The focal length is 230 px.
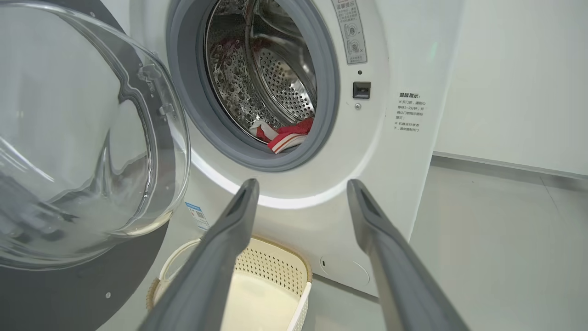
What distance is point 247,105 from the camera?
71.5cm

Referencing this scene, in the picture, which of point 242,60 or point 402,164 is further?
point 242,60

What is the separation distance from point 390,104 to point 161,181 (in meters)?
0.307

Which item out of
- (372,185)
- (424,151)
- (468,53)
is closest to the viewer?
(424,151)

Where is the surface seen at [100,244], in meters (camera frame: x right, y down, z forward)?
(-0.221, 0.075, 0.252)

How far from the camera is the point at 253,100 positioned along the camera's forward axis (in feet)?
2.437

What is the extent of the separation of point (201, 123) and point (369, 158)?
1.115 ft

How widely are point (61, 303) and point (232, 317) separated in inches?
14.15

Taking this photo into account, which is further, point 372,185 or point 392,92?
point 372,185

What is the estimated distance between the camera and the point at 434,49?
0.222m

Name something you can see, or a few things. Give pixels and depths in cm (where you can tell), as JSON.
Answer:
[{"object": "basket", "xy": [275, 265], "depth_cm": 54.0}, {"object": "drum", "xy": [275, 69], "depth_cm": 73.8}, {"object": "washer", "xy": [399, 156], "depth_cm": 30.0}, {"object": "clothes", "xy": [287, 137], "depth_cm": 47.8}, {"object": "door", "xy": [82, 137]}]

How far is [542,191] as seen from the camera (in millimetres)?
751

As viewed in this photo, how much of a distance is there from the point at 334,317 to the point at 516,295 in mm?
428

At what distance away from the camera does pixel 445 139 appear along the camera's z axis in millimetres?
832

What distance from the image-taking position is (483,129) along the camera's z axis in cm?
75.8

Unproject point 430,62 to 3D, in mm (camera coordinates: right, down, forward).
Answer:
(142, -121, 230)

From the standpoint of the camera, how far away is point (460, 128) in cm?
78.8

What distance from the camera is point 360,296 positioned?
0.531m
